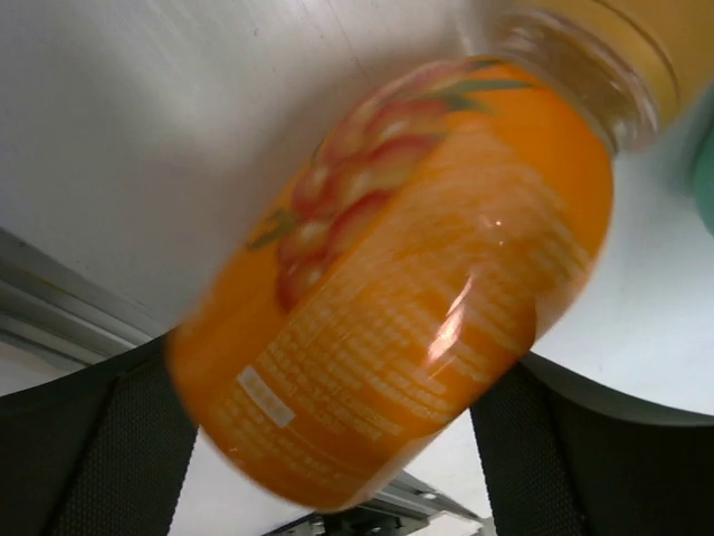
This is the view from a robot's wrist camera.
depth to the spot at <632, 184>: 6 inches
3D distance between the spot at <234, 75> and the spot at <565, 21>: 3 inches
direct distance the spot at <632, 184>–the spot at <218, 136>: 6 inches
